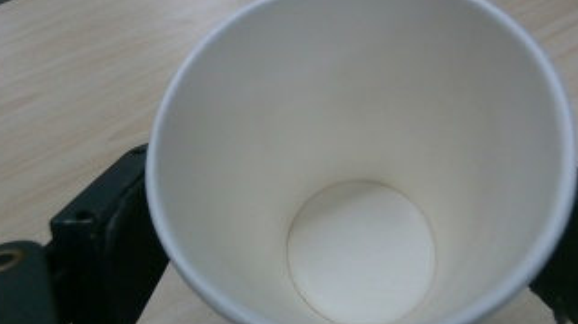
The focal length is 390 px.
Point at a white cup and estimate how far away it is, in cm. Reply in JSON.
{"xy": [361, 167], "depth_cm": 14.5}
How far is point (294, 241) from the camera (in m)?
0.15
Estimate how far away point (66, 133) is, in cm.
20.4
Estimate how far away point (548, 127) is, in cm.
6.2
